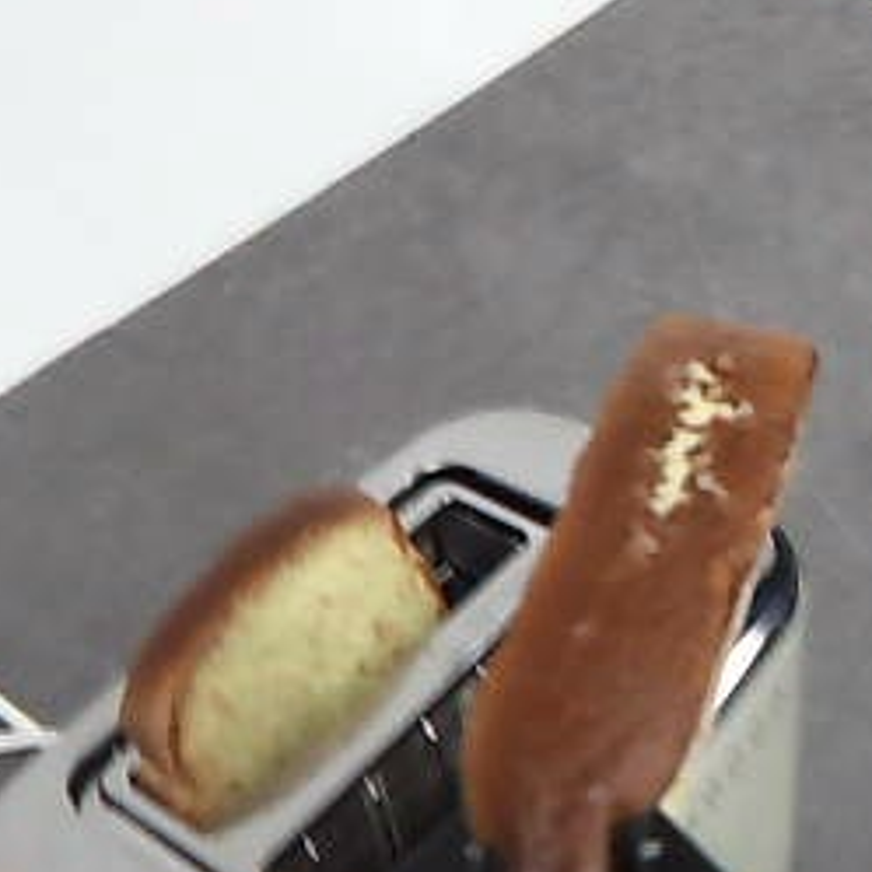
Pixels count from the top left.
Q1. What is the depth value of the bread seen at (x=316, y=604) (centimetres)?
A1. 45.4

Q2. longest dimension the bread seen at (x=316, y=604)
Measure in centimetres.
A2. 10.3

